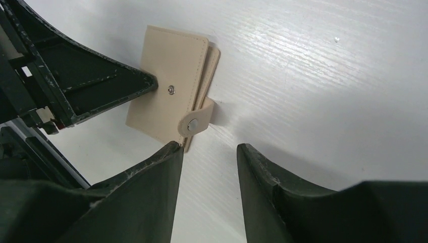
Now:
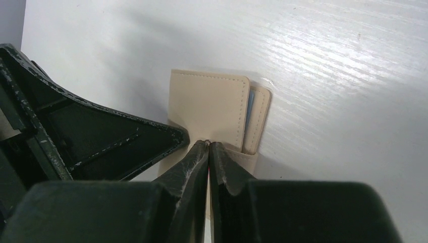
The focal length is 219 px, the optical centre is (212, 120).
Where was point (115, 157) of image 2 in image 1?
[93, 88]
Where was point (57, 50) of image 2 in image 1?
hidden
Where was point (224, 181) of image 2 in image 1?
on the gripper
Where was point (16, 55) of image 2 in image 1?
moved
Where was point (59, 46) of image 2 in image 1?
hidden
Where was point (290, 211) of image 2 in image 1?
on the gripper
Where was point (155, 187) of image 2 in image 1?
on the gripper
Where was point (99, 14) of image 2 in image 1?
out of view
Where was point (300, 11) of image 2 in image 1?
out of view
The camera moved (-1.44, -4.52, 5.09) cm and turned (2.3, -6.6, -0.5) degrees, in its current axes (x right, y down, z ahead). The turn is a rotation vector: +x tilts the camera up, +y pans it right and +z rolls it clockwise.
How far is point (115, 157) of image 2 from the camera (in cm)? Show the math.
Same point in image 1: (93, 88)
Lens distortion: small
Corrected for the turn = (93, 88) rotated by (-2.3, 6.6, 0.5) degrees = (125, 98)
Parallax in y = 98 - 157 = -59 px
Pixels from centre = 98 - 120 = -22 px
Depth = (focal length * move down - pixels from centre * move ahead) / parallax = (219 * (-4.52) - (-22) * 5.09) / (-59) = (-989.88 - (-111.98)) / (-59) = -877.9 / (-59) = 14.9 cm
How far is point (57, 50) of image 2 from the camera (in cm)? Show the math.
Same point in image 1: hidden, so can't triangulate
Depth ≈ 31.7 cm
